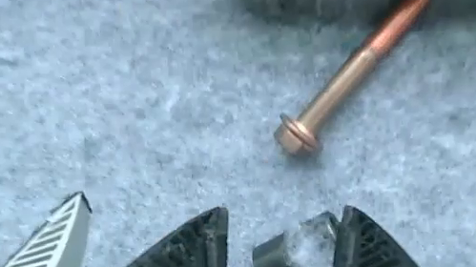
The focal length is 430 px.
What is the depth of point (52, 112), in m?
0.202
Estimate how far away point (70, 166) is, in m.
0.201
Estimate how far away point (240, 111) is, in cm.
17.5
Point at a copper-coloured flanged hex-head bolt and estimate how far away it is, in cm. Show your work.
Position in the image: (296, 133)
Endpoints: (283, 147), (415, 19)
Apparent size = √((415 - 283)² + (147 - 19)²) = 184 px
Actual size ≈ 6.4 cm
Distance from the camera = focal length · actual size / apparent size = 430 · 6.4 / 184 = 15.0 cm
